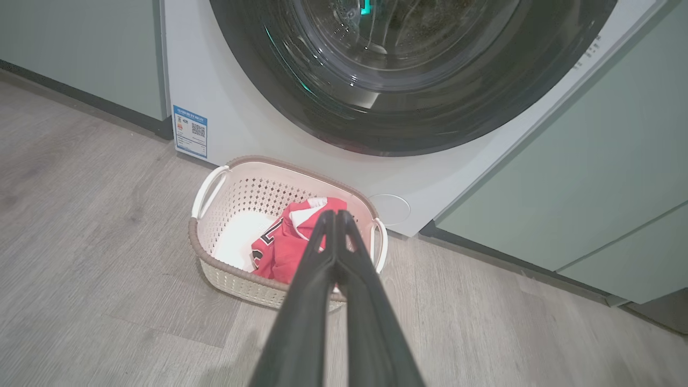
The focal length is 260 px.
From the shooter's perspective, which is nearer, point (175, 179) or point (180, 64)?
point (180, 64)

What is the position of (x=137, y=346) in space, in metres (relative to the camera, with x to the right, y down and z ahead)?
(-0.315, 0.218, 0.383)

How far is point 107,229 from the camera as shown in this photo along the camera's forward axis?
47.3 cm

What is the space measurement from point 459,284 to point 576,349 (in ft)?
1.364

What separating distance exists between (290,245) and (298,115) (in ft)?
0.721

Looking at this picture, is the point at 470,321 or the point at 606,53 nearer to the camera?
the point at 606,53

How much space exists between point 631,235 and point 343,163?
0.749 m

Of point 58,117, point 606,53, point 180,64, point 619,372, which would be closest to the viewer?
point 606,53

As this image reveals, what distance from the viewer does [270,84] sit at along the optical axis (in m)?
0.419

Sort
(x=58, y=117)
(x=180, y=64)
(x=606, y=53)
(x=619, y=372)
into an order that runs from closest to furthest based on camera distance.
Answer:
1. (x=606, y=53)
2. (x=180, y=64)
3. (x=58, y=117)
4. (x=619, y=372)

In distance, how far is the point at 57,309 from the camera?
373 millimetres

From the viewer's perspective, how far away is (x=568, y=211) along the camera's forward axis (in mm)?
590

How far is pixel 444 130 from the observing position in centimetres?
42.6

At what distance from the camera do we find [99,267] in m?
0.430

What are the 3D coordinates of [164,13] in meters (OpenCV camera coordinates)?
(-0.288, -0.305, 0.402)

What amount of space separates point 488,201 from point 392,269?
0.917ft

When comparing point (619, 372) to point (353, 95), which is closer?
point (353, 95)

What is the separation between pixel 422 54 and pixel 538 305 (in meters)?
0.824

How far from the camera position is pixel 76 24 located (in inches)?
16.93

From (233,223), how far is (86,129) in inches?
16.90

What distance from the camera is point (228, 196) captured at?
50.9 cm

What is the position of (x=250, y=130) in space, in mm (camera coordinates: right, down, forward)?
(-189, -150, 529)

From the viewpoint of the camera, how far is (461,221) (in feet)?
2.160
